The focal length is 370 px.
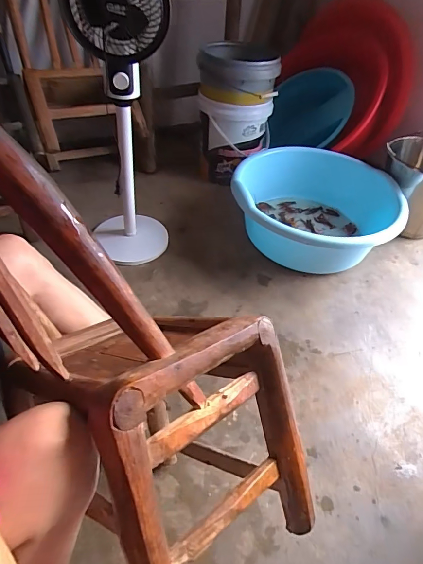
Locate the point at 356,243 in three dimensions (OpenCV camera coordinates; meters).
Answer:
(0.408, -0.109, 1.027)

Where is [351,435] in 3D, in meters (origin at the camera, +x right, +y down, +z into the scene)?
(0.323, 0.351, 0.874)

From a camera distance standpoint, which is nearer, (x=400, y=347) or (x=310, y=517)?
(x=310, y=517)

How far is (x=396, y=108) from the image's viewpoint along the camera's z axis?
1.430 meters

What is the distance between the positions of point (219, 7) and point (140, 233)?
2.627 feet

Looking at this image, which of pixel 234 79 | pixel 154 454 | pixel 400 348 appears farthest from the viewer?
pixel 234 79

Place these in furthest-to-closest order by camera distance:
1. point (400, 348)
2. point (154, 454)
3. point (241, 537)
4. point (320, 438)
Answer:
point (400, 348)
point (320, 438)
point (241, 537)
point (154, 454)

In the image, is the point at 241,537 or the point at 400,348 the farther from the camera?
the point at 400,348

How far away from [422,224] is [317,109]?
0.636 metres

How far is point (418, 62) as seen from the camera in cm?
132.2

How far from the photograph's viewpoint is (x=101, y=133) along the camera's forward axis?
1405 millimetres

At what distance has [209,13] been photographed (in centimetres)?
117.8

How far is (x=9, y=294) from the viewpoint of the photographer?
0.417 meters

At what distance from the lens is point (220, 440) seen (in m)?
0.856

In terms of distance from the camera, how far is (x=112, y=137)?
141.6 cm

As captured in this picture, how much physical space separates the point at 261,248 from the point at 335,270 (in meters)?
0.246

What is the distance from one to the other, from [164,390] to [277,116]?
4.796 feet

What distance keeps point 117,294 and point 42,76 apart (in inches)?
44.60

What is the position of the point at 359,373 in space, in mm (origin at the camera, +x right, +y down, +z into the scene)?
(388, 238, 981)

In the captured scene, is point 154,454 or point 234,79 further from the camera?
point 234,79

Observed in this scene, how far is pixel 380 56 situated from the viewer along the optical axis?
1.399m

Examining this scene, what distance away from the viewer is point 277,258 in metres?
1.193

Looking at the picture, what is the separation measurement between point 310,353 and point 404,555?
1.450 feet
